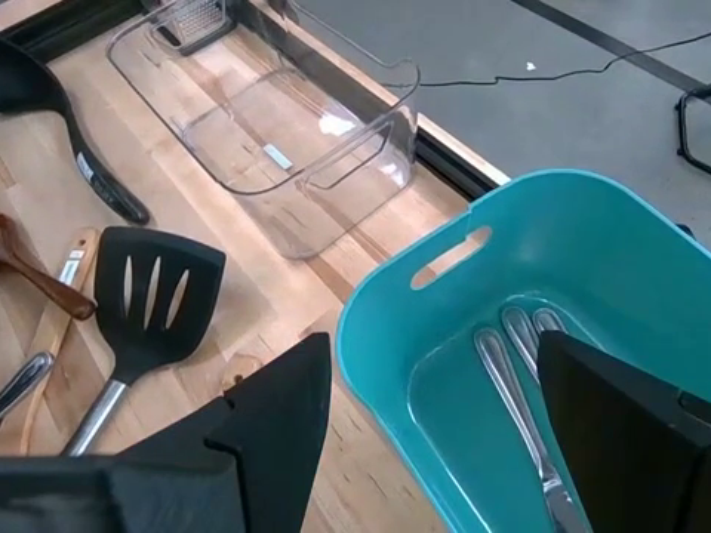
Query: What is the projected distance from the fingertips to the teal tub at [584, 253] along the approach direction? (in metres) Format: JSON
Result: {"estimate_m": 0.204}
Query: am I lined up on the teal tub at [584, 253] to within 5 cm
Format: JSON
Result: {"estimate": false}
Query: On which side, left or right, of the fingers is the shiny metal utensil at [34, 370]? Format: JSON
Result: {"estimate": "left"}
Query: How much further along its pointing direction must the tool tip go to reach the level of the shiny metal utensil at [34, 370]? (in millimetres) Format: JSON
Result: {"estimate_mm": 225}
